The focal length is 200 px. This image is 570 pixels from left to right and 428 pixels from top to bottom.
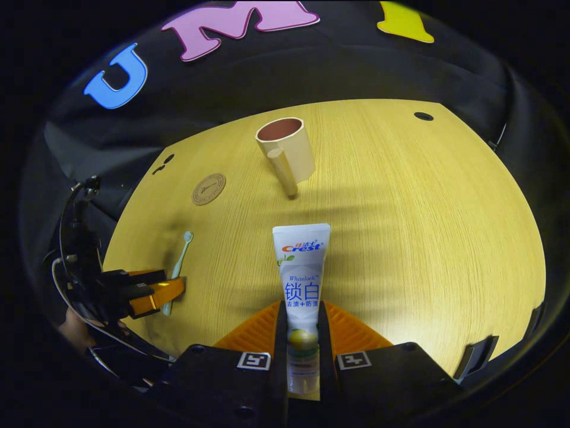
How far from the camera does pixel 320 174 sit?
319 millimetres

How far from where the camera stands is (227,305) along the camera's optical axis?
237 mm

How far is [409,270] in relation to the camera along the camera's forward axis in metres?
0.186

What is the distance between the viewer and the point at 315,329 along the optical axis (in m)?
0.113

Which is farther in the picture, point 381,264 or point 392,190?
point 392,190

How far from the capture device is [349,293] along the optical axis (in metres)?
0.198

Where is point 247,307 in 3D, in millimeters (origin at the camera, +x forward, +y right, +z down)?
(227, -53, 142)

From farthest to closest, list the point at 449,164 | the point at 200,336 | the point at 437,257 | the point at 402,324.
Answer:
the point at 449,164 > the point at 200,336 > the point at 437,257 > the point at 402,324

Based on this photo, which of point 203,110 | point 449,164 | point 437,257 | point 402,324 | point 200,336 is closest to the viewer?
point 402,324

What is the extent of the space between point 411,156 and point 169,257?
1.701 feet

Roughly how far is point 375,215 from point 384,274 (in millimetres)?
94

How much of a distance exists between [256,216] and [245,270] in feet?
0.328

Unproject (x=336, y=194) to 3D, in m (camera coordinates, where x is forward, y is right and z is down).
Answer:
(0.284, 0.078, -0.034)

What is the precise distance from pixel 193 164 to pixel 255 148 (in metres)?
0.216

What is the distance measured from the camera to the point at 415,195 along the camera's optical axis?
0.238m

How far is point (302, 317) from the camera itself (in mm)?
119

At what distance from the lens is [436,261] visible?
17.8cm

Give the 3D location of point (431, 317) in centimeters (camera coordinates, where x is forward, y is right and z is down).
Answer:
(14.2, 16.9, 13.7)

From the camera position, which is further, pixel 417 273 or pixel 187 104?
pixel 187 104

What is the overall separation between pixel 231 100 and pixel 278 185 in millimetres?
422

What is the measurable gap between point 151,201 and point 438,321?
72.0cm

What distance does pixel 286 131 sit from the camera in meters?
0.303
